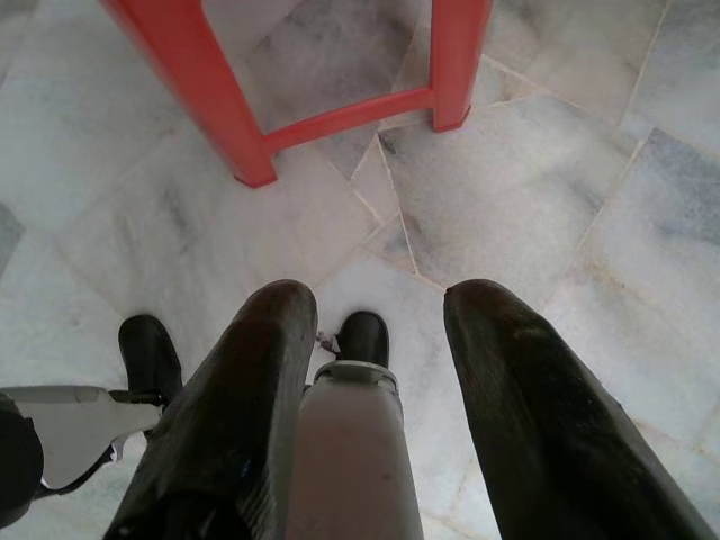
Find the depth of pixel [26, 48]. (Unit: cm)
~67.0cm

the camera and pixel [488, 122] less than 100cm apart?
yes

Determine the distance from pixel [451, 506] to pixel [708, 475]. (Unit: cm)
~35.6cm

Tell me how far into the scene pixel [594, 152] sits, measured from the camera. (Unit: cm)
~62.9cm

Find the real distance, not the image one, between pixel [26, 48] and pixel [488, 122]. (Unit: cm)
~68.8cm

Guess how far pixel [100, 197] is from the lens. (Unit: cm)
~65.9cm

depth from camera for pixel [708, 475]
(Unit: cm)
~62.3cm

